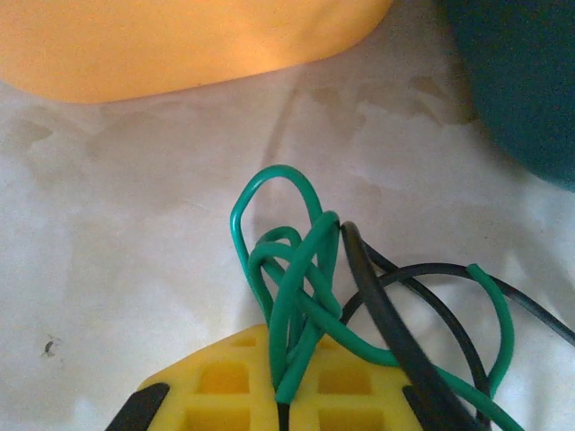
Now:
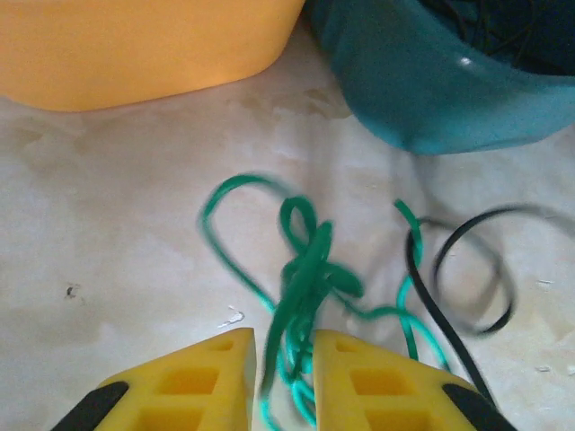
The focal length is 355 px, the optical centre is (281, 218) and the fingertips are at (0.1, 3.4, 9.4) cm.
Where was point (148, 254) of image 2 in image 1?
[152, 307]
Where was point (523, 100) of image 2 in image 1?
out of view
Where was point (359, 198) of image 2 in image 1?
[467, 256]
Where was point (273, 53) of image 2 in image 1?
[367, 21]
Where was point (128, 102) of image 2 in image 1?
[160, 91]
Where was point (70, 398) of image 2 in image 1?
out of view
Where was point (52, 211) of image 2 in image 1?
[47, 235]
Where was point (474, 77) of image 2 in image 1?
out of view
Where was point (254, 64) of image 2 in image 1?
[337, 38]
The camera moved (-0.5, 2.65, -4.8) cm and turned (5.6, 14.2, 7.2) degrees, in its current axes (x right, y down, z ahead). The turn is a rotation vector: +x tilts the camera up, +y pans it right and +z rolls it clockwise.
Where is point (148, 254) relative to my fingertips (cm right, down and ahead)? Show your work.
In image 1: (152, 307)
Lens distortion: small
Corrected for the turn = (152, 307) rotated by (-5.6, -14.2, -7.2) degrees = (51, 384)
Disparity in y = 384 - 254 = 130 px
Pixels from centre = 384 - 218 = 166 px
Depth = (focal length * move down - pixels from centre * move ahead) / disparity = (355 * 2.65 - 166 * (-4.8)) / 130 = (940.75 - (-796.8)) / 130 = 1737.55 / 130 = 13.4 cm
Right of the camera = (x - centre x) * depth / focal length = (148 - 281) * 13.4 / 355 = -5.0 cm
Down from the camera = (y - centre y) * depth / focal length = (254 - 218) * 13.4 / 355 = 1.4 cm
From the fingertips = (right, down, depth) - fingertips = (-5.0, 1.4, 13.4) - (0.1, 3.4, 9.4) = (-5.1, -2.0, 4.0) cm
Would closing now pinch that exact spot? no
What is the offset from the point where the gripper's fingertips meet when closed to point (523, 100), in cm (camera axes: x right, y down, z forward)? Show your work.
In image 1: out of view, so can't triangulate
Estimated depth ~ 12.9 cm
Right of the camera ~ 8.9 cm
Down from the camera ~ -4.4 cm
From the fingertips = (right, down, depth) - fingertips = (8.9, -4.4, 12.9) - (0.1, 3.4, 9.4) = (8.8, -7.8, 3.5) cm
Would closing now pinch that exact spot? no
